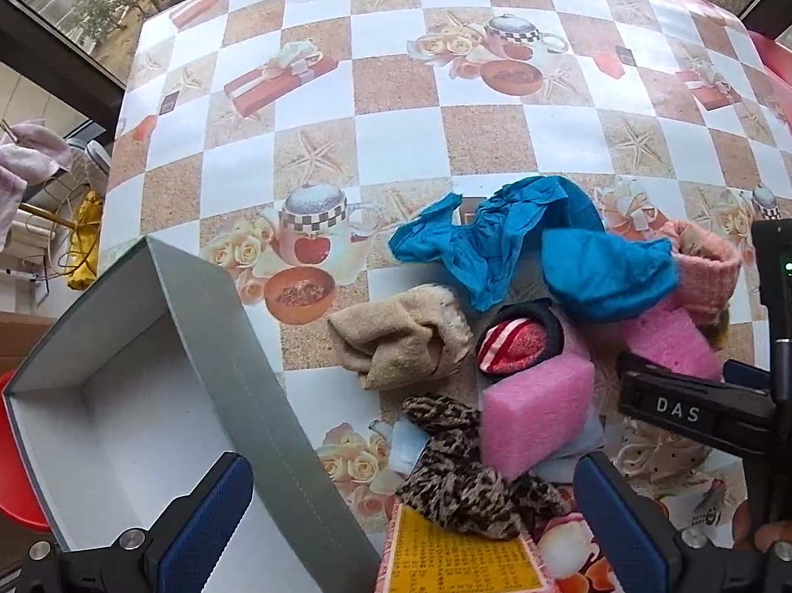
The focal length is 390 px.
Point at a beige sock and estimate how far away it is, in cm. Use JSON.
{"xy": [403, 339], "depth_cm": 20.2}
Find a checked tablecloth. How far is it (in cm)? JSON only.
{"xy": [397, 75], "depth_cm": 25.6}
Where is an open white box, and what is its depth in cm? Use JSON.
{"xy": [128, 438], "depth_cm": 26.2}
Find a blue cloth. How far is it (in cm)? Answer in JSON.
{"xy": [605, 273], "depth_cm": 18.8}
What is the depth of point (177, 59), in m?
0.260
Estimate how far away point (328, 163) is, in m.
0.259
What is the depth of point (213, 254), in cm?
26.3
